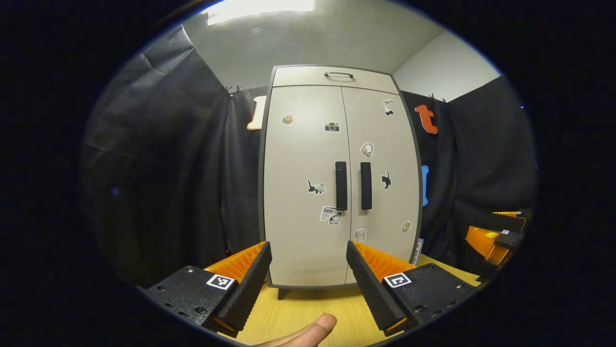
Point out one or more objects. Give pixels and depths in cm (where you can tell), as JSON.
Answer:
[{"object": "light wooden table", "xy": [308, 308]}, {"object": "beige double-door shoe cabinet", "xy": [298, 231], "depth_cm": 40.6}]

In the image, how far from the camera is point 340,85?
453 mm

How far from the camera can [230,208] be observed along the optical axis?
32.50 inches

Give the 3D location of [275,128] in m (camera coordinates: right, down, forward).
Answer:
(-0.096, -0.159, 0.431)

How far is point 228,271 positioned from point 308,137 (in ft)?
1.33

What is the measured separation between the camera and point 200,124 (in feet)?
1.97

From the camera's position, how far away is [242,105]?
0.88 m

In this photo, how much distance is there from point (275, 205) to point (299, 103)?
0.36 metres

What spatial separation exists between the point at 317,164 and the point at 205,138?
0.65 metres

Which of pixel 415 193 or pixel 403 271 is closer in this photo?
pixel 403 271

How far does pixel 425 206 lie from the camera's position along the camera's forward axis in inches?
31.55

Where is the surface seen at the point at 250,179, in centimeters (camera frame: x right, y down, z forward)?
(-32.4, 2.2, 84.2)

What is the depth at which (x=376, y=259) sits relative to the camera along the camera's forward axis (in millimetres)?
101

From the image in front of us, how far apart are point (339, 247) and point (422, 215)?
80.2 cm

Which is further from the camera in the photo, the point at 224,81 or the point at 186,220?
the point at 224,81

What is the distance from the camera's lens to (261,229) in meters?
0.41

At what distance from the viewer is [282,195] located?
412 mm

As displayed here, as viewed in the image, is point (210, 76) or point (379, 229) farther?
point (210, 76)
